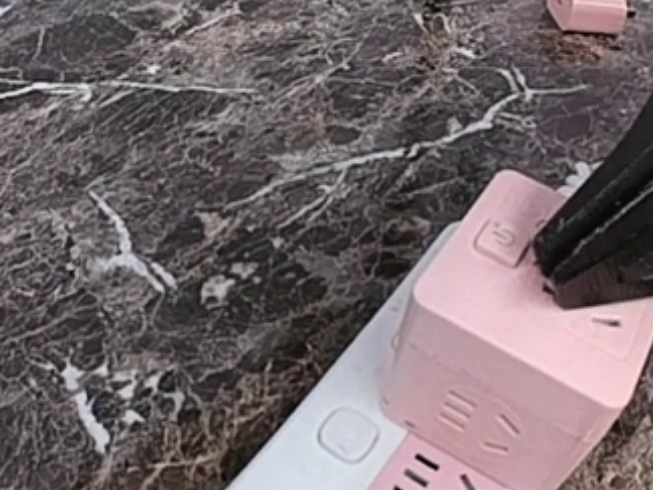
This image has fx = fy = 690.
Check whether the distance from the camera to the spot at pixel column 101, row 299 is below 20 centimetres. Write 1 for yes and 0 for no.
0
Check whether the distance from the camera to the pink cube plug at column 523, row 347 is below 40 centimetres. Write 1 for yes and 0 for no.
1
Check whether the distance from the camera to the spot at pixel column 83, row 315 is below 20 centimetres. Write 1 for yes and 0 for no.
0
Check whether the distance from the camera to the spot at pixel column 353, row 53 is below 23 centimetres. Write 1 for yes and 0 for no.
0
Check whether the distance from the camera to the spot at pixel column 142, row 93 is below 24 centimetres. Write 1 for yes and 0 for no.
0
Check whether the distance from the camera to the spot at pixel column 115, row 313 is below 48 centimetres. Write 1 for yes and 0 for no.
1
